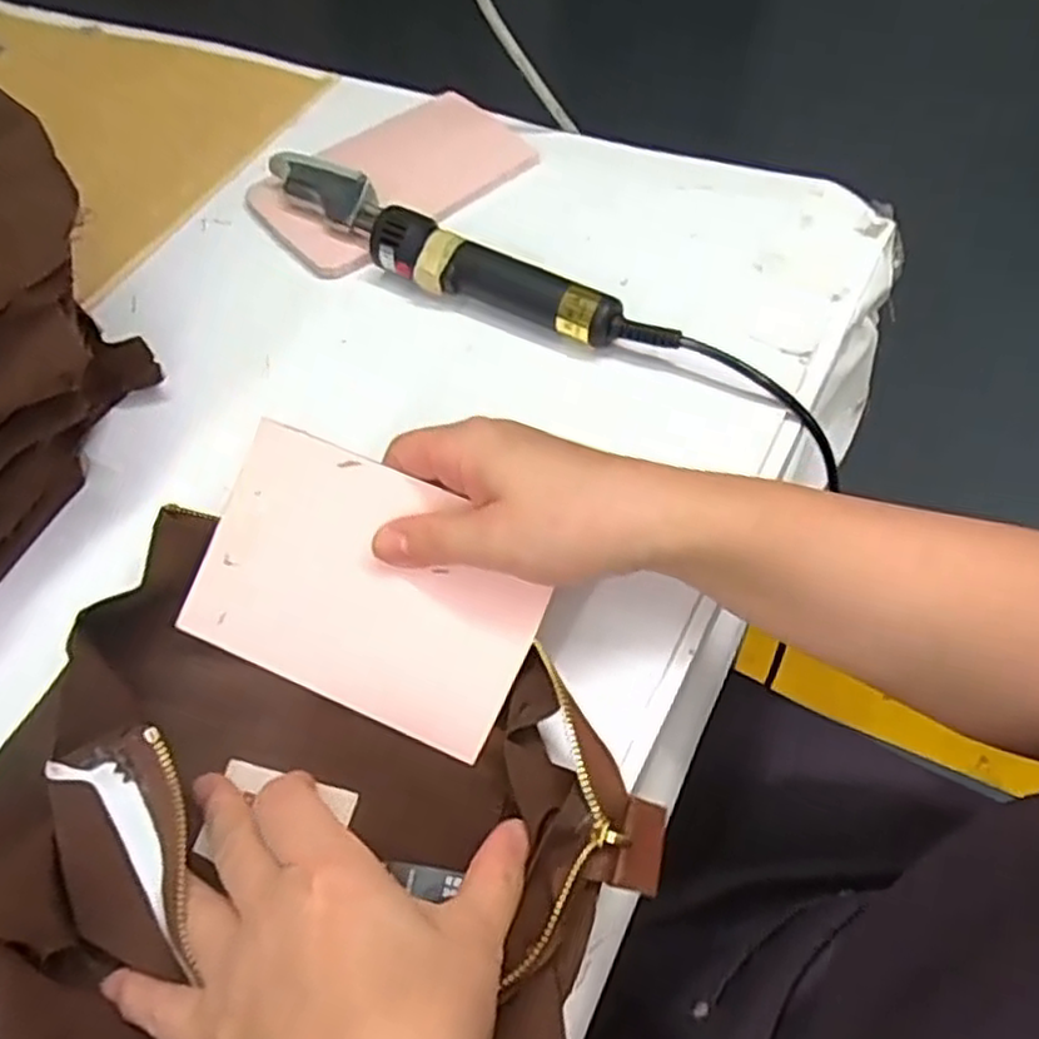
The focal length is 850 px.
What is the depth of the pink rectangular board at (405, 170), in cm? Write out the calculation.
Edge pixels: (279, 242), (508, 126)
Actual span ~ 17.5 cm
Span in the image = sqrt((508 - 279)**2 + (242 - 126)**2) = 257 px
Depth = focal length * actual span / span in the image = 850 * 17.5 / 257 = 57.9 cm
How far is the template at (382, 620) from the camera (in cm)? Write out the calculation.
Edge pixels: (220, 516), (525, 660)
Actual span ~ 14.7 cm
Span in the image = sqrt((525 - 220)**2 + (660 - 516)**2) = 337 px
Depth = focal length * actual span / span in the image = 850 * 14.7 / 337 = 37.1 cm
